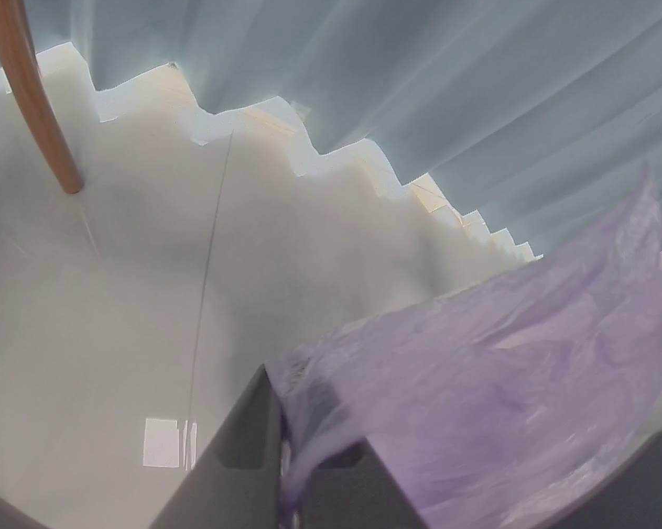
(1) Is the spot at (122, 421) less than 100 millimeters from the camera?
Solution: No
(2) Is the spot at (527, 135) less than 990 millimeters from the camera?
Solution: Yes
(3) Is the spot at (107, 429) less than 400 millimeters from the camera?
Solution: Yes
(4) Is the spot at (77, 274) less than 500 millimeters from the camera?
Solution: Yes
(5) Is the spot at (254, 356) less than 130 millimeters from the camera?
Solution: No
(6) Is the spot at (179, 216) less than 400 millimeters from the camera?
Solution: Yes
